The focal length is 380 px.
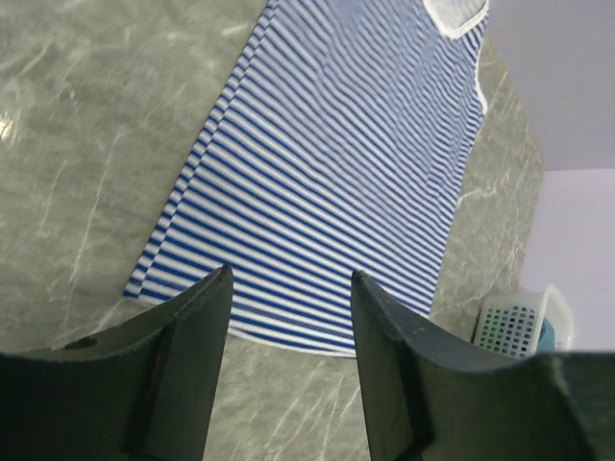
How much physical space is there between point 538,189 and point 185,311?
0.941 meters

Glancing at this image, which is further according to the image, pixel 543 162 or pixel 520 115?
pixel 543 162

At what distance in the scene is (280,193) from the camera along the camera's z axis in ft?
1.061

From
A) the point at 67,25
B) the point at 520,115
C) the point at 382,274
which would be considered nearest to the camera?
the point at 67,25

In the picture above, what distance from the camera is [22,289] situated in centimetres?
20.4

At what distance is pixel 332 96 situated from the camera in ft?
1.172

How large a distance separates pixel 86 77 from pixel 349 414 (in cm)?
40.3

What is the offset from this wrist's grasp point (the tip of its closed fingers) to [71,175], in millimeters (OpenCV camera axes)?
(-130, -51, 66)

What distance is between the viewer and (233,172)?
29.0 cm

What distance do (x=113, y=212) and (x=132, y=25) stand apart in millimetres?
116

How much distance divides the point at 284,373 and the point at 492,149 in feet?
1.710

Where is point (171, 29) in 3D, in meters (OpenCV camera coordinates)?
(-0.089, -0.135, 0.246)

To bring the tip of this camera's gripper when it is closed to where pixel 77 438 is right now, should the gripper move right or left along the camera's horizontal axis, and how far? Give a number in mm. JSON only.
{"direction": "left", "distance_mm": 29}

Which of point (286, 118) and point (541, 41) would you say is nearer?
point (286, 118)

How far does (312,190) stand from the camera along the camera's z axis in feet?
1.148

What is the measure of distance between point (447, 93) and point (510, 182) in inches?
11.79

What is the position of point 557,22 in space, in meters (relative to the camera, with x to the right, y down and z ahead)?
(0.365, -0.305, 0.539)

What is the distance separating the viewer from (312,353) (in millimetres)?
373

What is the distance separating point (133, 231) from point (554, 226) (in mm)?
898

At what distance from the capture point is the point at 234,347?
307 millimetres

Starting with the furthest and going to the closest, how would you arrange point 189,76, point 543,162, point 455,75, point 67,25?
point 543,162
point 455,75
point 189,76
point 67,25

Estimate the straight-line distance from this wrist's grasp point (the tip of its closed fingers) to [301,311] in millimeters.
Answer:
213

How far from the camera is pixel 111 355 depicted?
2.44 inches

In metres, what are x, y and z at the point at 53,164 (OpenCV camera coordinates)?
(-0.142, -0.038, 0.209)

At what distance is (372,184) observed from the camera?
1.353 ft

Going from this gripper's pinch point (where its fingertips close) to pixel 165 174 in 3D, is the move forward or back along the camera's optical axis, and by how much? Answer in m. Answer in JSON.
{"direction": "forward", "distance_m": 0.104}

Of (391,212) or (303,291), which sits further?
(391,212)
